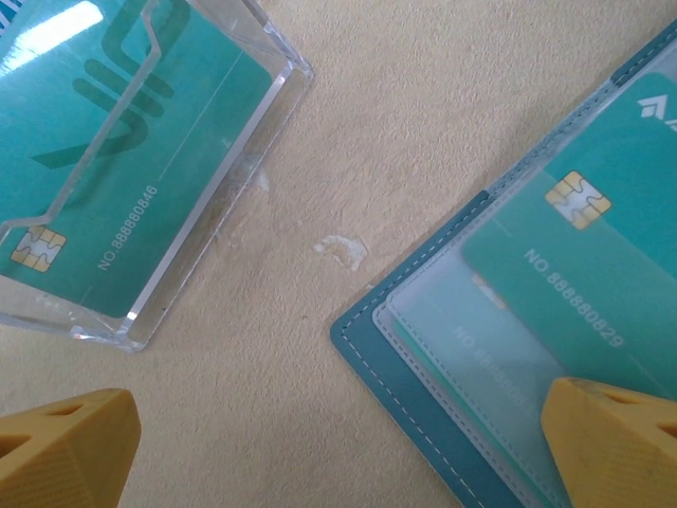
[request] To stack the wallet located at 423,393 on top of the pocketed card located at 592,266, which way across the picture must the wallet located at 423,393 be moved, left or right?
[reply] right
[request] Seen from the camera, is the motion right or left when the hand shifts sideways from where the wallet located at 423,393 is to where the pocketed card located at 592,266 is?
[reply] right
